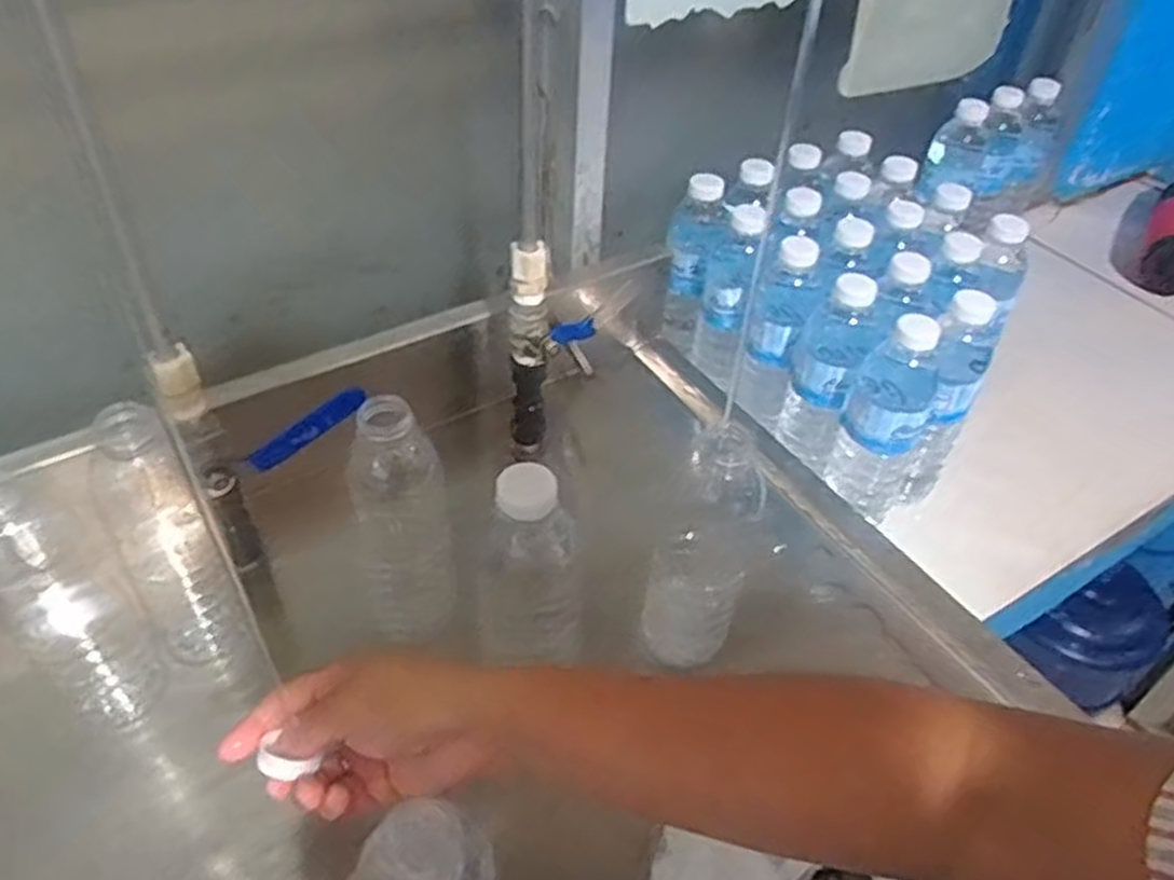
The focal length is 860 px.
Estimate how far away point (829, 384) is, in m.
0.686
